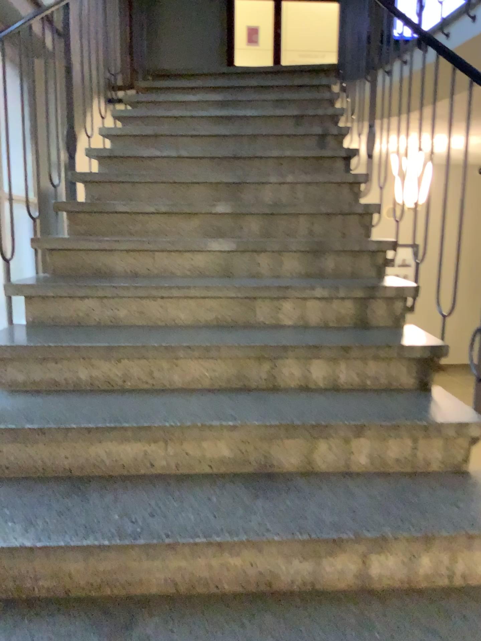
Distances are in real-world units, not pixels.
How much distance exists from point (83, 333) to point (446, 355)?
134 cm

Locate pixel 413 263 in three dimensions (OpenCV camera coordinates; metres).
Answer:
(0.70, -0.20, 2.13)

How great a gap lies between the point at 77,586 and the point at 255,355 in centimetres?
89

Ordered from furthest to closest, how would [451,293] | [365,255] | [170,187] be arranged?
[170,187] > [365,255] > [451,293]

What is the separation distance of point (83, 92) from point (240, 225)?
4.70 ft

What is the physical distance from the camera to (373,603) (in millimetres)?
1281

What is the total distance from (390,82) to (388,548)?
2.09m

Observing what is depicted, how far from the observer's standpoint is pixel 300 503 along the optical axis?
1.40m

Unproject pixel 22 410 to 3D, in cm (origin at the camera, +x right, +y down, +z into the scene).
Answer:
(-66, 30, 161)

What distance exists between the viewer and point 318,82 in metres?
4.31

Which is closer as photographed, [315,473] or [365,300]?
[315,473]

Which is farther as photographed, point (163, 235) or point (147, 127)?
point (147, 127)

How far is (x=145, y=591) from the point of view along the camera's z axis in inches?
51.1

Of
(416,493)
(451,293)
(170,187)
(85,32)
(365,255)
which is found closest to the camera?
(416,493)

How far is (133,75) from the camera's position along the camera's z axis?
4.43 meters

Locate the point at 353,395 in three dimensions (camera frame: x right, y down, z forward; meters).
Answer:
(0.38, 0.27, 1.75)

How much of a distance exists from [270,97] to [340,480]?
10.6ft

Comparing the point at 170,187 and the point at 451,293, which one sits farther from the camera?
the point at 170,187

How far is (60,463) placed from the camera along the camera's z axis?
1545 mm

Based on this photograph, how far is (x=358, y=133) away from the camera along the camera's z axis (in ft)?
10.1

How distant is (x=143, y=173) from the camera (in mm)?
2967

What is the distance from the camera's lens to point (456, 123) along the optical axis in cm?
181

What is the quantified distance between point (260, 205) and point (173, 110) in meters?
1.47
